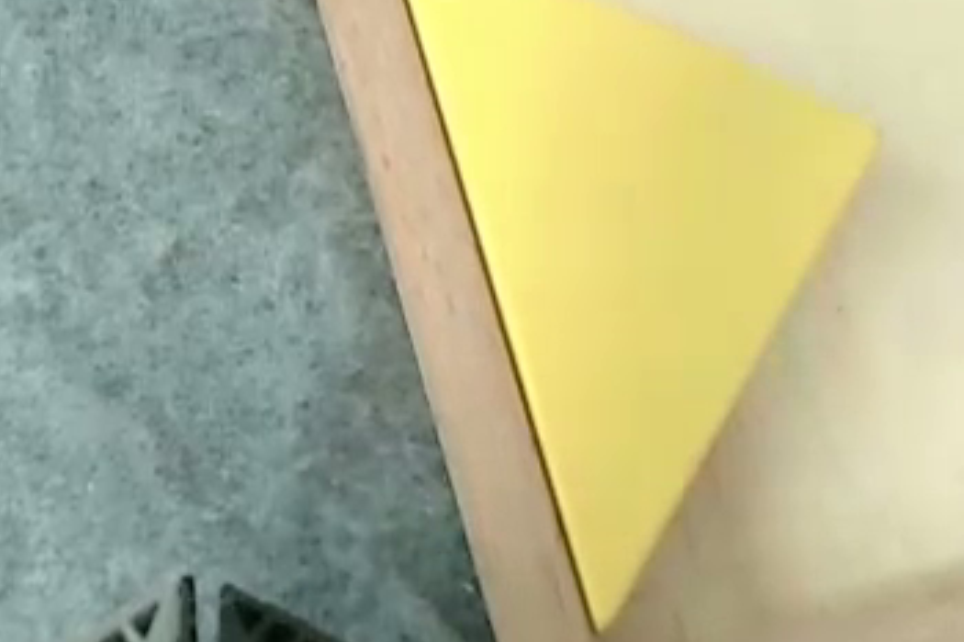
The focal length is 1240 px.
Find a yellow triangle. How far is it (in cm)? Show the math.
Location: (634, 252)
Edges: (487, 269), (872, 155)
Span in the image = √((872 − 487)² + (269 − 155)²) = 402 px
Real span ≈ 4.4 cm
Distance from the camera = focal length × real span / span in the image = 1240 × 4.4 / 402 = 13.6 cm
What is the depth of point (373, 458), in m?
0.141
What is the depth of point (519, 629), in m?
0.132
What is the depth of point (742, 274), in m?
0.136
